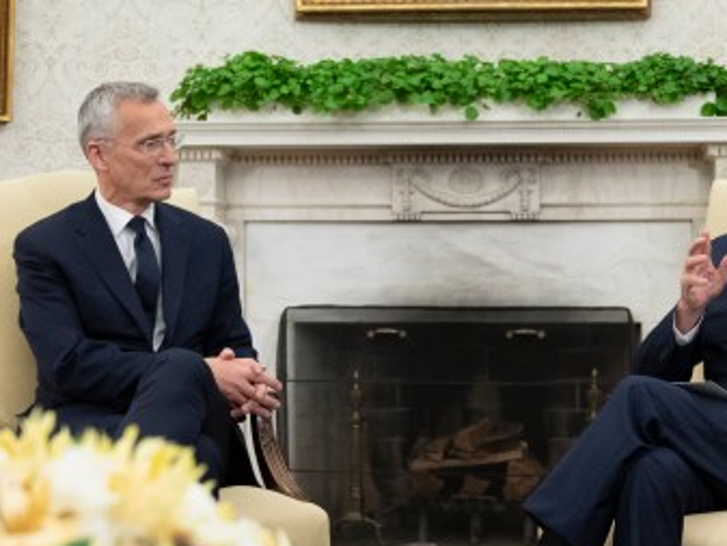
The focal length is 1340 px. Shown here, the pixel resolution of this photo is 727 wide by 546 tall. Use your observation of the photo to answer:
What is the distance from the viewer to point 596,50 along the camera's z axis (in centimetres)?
566

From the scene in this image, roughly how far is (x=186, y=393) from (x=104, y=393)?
24cm

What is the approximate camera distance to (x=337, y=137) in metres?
5.16

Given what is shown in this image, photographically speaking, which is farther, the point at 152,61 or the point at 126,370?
the point at 152,61

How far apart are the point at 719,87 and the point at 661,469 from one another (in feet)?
8.52

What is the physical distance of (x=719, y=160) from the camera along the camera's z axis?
5020mm

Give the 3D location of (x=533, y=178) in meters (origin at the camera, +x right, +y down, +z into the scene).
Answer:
(0.68, -0.38, 5.26)

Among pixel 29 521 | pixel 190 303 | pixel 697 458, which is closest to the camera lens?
pixel 29 521

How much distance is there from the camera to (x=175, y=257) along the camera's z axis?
3524 millimetres

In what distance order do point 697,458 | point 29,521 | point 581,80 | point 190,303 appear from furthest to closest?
point 581,80 > point 190,303 > point 697,458 > point 29,521

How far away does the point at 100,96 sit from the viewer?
351cm

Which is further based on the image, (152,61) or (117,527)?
(152,61)

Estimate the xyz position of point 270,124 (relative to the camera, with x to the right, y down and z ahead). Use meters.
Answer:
(-0.35, -0.58, 5.17)

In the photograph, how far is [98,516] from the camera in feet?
3.26

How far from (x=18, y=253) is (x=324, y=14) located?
8.73ft

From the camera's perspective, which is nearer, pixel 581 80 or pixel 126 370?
pixel 126 370

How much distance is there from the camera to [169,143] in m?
3.47

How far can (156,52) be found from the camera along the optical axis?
231 inches

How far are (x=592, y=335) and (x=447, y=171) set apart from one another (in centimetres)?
86

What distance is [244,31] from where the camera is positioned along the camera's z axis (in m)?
5.84

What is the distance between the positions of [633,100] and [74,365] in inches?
104

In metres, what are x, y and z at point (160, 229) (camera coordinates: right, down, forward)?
(-0.53, -0.11, 3.54)

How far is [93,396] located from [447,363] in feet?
7.20
